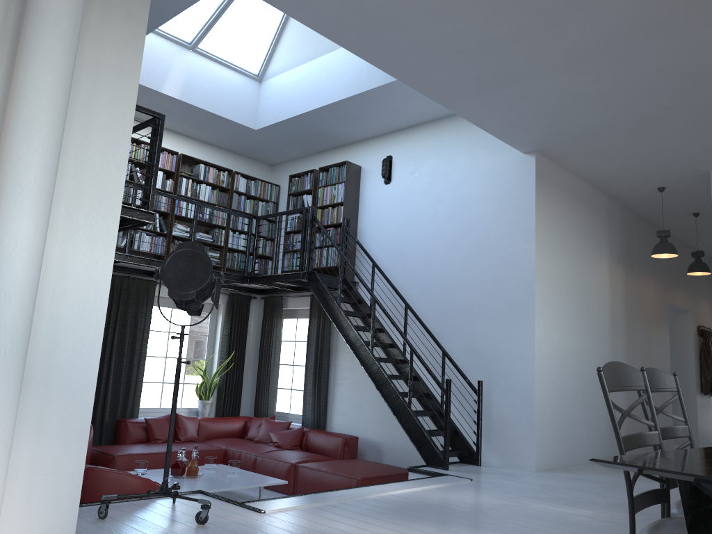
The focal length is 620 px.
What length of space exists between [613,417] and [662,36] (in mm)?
3436

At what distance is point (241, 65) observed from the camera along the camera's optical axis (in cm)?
832

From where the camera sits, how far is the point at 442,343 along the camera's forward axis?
7.06 metres

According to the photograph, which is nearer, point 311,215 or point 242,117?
point 311,215

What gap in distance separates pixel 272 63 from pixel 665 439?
7.06m

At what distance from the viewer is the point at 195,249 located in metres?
3.72

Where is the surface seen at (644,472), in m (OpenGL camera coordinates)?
(0.66, -0.53, -1.41)

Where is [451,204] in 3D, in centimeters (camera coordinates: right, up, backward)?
(114, 45, -735)

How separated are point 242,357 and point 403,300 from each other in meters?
3.07

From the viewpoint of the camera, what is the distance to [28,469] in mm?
2761

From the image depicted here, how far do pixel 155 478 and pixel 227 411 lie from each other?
279 cm

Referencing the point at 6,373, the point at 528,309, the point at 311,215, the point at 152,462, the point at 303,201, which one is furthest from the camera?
the point at 303,201

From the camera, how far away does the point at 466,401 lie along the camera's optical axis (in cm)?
670

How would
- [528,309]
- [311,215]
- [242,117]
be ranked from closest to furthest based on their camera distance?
[528,309]
[311,215]
[242,117]

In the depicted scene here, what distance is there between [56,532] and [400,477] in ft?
14.1

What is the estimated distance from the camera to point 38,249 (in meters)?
2.62

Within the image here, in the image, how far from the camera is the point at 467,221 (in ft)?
23.4

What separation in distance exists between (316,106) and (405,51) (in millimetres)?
3005

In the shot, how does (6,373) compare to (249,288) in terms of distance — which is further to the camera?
(249,288)

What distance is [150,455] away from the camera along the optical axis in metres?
6.89

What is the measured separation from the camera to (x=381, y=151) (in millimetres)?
8325

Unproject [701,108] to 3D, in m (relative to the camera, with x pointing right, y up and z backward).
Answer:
(3.06, 1.18, -5.45)

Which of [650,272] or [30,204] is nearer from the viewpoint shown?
[30,204]
